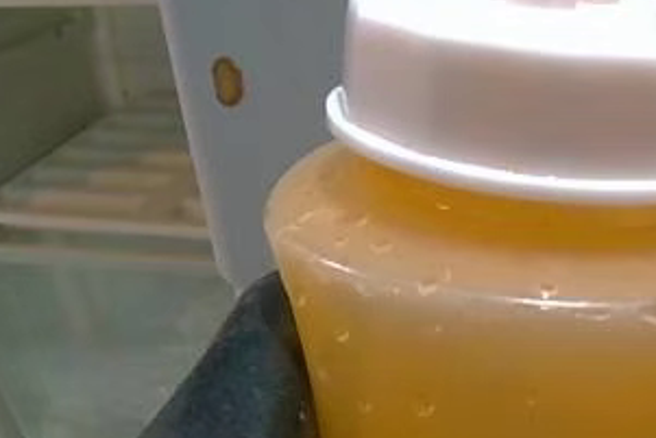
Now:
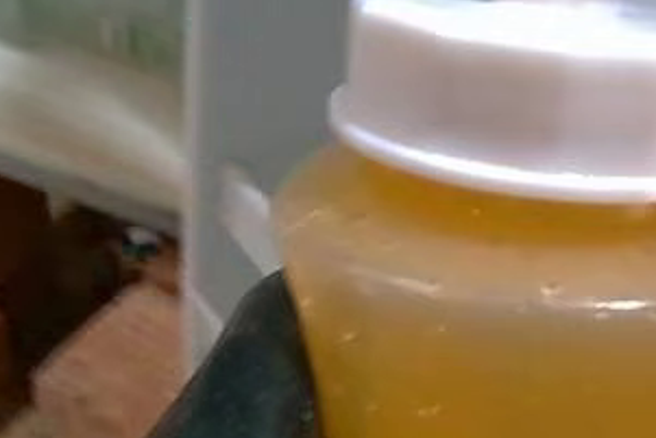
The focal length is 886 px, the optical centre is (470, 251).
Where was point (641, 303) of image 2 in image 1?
moved
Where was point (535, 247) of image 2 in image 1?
moved
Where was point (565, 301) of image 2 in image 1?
moved
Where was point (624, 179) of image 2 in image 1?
moved
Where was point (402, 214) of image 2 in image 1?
moved
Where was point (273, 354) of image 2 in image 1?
on the gripper
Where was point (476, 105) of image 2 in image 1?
moved
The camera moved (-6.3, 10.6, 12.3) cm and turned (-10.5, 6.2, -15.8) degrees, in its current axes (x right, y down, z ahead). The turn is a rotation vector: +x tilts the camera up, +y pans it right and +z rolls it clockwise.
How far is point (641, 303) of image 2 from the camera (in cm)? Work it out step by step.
In image 1: it moved, so can't triangulate
Depth by eye: about 5.9 cm
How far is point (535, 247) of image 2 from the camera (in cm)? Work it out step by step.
In image 1: it moved, so can't triangulate
Depth by eye: about 6.1 cm
